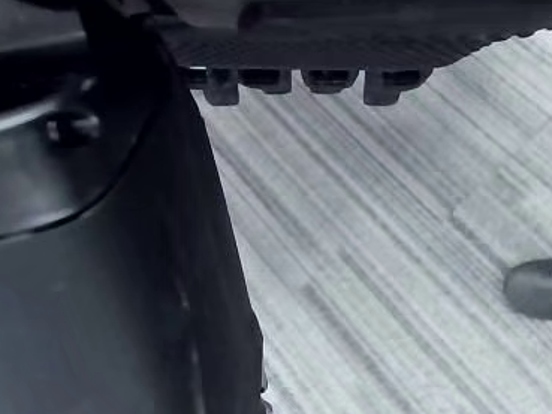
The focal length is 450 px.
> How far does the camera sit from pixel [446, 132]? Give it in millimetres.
Pixel [446, 132] sits about 599 mm away.
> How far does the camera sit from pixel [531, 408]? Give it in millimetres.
Looks like 561 mm.
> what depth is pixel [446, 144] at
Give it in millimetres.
About 598 mm.
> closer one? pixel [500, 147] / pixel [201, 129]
Should be pixel [201, 129].
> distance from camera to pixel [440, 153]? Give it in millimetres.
Roughly 601 mm.
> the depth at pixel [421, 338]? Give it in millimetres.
About 606 mm.
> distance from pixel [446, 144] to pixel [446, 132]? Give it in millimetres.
Approximately 16 mm.
